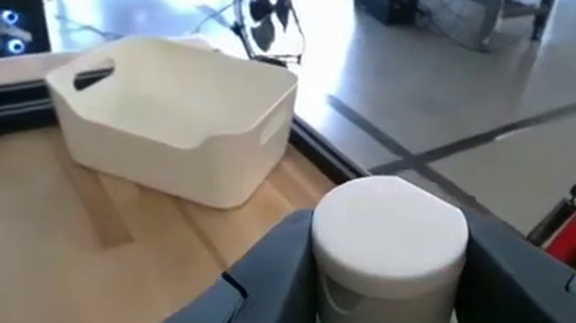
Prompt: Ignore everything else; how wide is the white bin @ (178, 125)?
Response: ~0.214 meters

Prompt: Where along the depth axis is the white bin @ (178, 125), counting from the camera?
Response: ~0.541 meters

